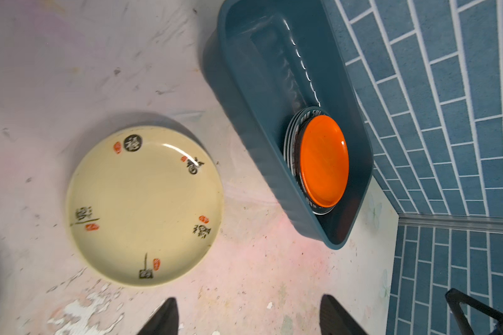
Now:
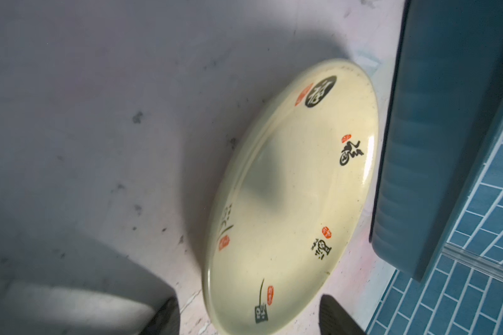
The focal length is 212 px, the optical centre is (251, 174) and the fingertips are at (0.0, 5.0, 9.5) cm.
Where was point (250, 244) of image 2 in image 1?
[120, 228]
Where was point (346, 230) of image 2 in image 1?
[218, 214]
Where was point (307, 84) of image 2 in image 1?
[111, 141]
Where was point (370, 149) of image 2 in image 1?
[208, 159]
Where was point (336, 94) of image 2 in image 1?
[150, 140]
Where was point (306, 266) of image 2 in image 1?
[190, 244]
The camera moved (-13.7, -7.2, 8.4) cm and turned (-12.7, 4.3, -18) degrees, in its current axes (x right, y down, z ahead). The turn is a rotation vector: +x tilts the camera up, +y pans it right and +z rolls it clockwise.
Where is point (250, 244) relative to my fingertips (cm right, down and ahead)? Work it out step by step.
Match in image 1: (120, 228)
Lens distortion: small
Without the rotation = (120, 228) rotated by (12.7, -4.3, 18) degrees = (95, 135)
Parallax in x = 95 - 250 = -155 px
Pixels from centre = 95 - 251 = -156 px
Depth = (focal length · move right - pixels from centre · move ahead) / parallax = (212 · (-13.7) - (-156) · 8.4) / (-155) = (-2904.4 - (-1310.4)) / (-155) = -1594 / (-155) = 10.3 cm
Right of the camera ≈ -0.1 cm
Down from the camera ≈ 3.2 cm
From the fingertips = (right, down, depth) - fingertips = (-0.1, 3.2, 10.3) - (0.0, 5.0, 9.5) = (-0.1, -1.8, 0.8) cm
Is that point where the fingertips would close? no
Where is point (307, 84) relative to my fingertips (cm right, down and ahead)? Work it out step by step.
Match in image 1: (111, 141)
Lens distortion: small
Without the rotation = (111, 141) rotated by (12.7, -4.3, 18) degrees = (101, 35)
Parallax in x = 101 - 307 = -206 px
Pixels from centre = 101 - 251 = -150 px
Depth = (focal length · move right - pixels from centre · move ahead) / parallax = (212 · (-13.7) - (-150) · 8.4) / (-206) = (-2904.4 - (-1260)) / (-206) = -1644.4 / (-206) = 8.0 cm
Right of the camera ≈ 2.1 cm
Down from the camera ≈ -3.2 cm
From the fingertips = (right, down, depth) - fingertips = (2.1, -3.2, 8.0) - (0.0, 5.0, 9.5) = (2.1, -8.2, -1.5) cm
Is that point where the fingertips would close? no
